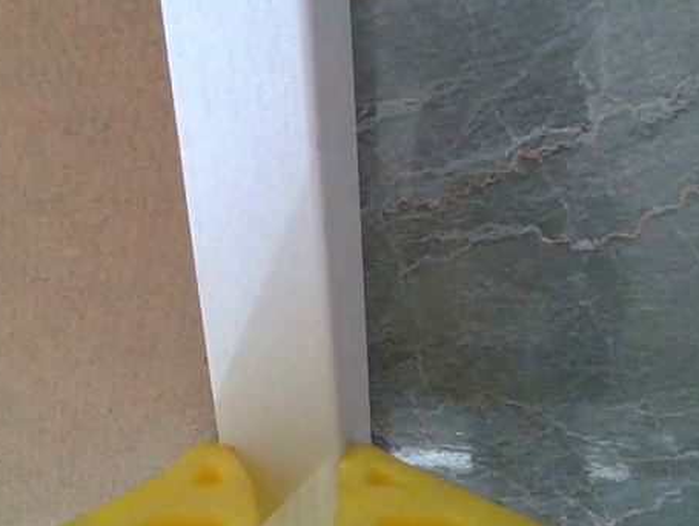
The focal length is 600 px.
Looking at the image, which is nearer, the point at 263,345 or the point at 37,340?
the point at 263,345

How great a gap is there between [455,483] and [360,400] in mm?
29

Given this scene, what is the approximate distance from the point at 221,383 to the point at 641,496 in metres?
0.074

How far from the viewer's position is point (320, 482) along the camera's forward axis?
0.089 metres

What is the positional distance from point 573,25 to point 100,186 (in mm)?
79

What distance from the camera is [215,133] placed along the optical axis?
76 millimetres

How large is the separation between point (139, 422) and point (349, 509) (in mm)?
62

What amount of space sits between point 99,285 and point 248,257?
0.144 feet

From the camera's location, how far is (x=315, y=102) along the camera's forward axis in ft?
0.243

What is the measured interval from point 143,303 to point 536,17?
3.15 inches

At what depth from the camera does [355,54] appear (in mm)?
91

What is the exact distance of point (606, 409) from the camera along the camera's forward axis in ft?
0.334

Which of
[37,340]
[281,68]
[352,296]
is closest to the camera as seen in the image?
[281,68]

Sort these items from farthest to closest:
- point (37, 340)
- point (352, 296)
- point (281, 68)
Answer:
1. point (37, 340)
2. point (352, 296)
3. point (281, 68)

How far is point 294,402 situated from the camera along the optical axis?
0.085m

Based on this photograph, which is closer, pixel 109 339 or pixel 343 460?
pixel 343 460

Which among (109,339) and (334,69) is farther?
(109,339)

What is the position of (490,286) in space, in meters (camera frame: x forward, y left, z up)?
(0.099, -0.023, -0.004)

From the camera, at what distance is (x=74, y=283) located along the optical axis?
110 mm

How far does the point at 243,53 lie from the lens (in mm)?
73

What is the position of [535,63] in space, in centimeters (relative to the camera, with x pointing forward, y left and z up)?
(8.7, -2.6, 2.8)

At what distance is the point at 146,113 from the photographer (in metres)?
0.097

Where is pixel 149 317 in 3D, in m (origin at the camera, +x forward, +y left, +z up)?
(0.109, 0.037, -0.010)
